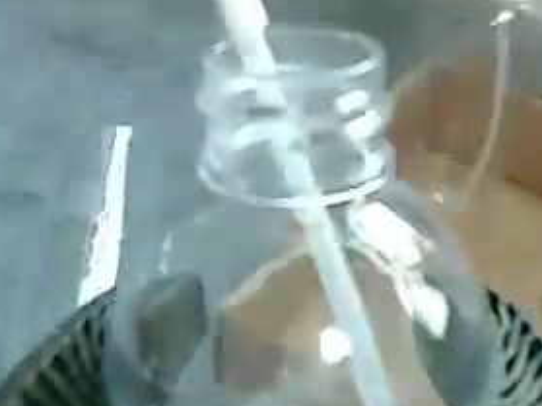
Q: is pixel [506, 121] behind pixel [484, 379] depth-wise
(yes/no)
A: yes
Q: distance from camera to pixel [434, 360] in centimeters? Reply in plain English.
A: Along the camera's viewing axis, pixel [434, 360] is 9.5 centimetres out.
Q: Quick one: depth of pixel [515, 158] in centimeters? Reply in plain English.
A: The picture puts pixel [515, 158] at a depth of 34.4 centimetres.
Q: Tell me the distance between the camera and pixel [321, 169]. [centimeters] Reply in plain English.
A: The depth of pixel [321, 169] is 9.0 centimetres.
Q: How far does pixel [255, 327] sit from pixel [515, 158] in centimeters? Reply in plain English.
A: As the crow flies, pixel [515, 158] to pixel [255, 327] is 27.1 centimetres.
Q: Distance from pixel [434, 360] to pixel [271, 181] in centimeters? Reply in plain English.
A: The estimated distance from pixel [434, 360] to pixel [271, 181] is 2.6 centimetres.
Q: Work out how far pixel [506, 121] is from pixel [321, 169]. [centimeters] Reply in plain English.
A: As the crow flies, pixel [506, 121] to pixel [321, 169] is 25.5 centimetres.
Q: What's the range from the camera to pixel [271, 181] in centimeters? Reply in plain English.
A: Seen from the camera, pixel [271, 181] lies at a depth of 9.1 centimetres.
